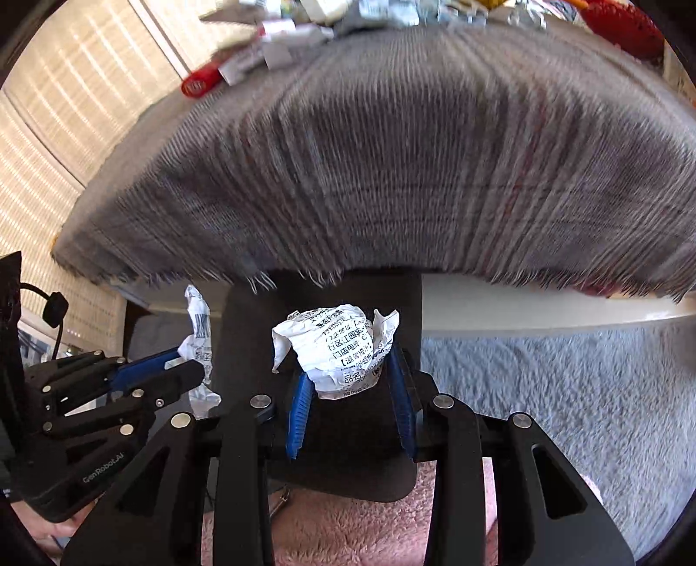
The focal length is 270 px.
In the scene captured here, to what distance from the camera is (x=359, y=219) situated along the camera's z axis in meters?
0.142

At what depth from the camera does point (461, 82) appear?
0.069 metres

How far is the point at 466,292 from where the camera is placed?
34.7 cm

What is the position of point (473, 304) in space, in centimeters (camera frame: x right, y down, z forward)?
(17.7, 2.4, 34.7)

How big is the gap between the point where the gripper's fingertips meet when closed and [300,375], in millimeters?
34

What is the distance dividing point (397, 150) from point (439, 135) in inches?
0.73

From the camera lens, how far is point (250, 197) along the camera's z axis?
13.2cm

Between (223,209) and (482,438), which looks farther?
(223,209)

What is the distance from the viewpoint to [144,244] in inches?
7.71

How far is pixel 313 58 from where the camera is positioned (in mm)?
120

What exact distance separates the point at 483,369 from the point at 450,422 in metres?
0.358

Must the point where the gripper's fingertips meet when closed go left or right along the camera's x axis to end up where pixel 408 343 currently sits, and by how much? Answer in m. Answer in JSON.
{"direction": "right", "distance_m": 0.043}

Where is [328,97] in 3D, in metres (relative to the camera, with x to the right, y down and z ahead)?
(-0.008, -0.073, 0.085)

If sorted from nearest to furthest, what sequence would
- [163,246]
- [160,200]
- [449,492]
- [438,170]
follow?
1. [449,492]
2. [438,170]
3. [160,200]
4. [163,246]

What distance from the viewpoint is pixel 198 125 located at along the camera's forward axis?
0.117 m

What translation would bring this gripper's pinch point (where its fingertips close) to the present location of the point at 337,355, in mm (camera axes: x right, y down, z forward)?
(-5, -8, -19)

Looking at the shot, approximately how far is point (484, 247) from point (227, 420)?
0.517 ft

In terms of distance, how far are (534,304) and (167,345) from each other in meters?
0.778

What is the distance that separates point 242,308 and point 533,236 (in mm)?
247

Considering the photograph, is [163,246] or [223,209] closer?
[223,209]

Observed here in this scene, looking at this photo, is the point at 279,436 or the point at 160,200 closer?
the point at 279,436

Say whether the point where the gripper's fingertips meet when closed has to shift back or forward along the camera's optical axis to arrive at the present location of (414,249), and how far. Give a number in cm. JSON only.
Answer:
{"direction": "forward", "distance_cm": 3.6}

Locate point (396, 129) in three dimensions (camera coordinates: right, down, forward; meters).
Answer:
(0.019, -0.060, 0.088)

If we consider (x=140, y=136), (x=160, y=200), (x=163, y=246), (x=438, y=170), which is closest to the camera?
(x=438, y=170)

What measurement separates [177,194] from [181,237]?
0.056 meters

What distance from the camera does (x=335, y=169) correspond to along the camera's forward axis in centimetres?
11.0

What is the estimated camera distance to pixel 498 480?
0.177 feet
